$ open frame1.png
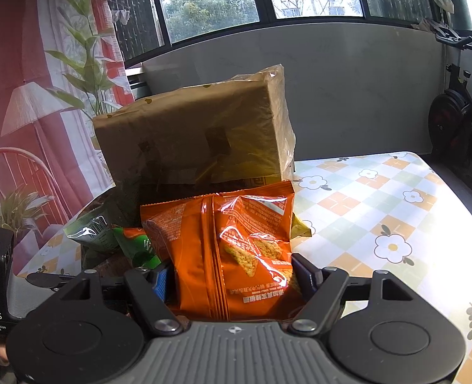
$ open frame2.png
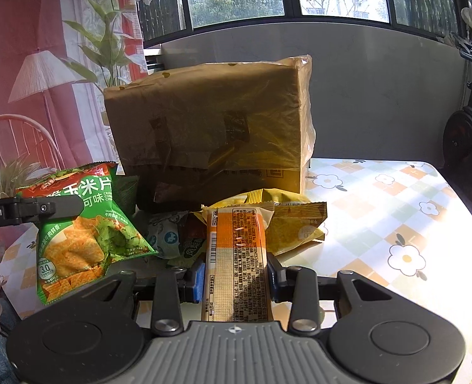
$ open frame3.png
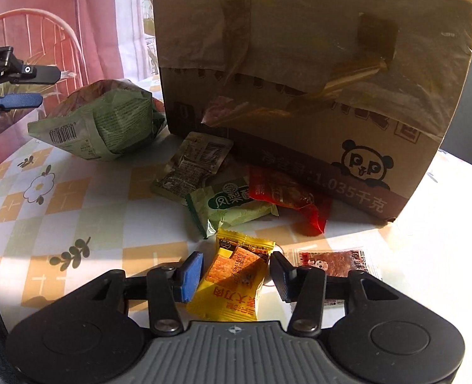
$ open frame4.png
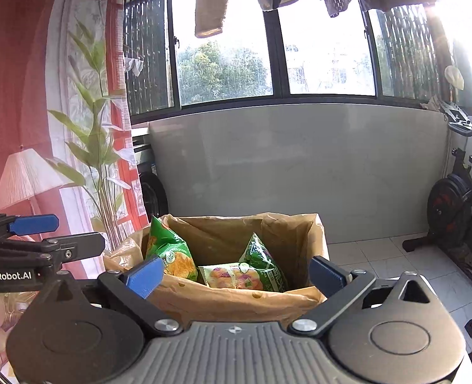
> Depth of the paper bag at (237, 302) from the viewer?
0.222 m.
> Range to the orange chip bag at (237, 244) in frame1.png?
0.109 m.
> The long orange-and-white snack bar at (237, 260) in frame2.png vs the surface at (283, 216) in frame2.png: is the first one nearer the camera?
Yes.
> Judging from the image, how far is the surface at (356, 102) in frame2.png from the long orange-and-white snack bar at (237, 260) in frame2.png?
1.559 m.
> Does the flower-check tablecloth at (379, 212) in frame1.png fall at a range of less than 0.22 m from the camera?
No.
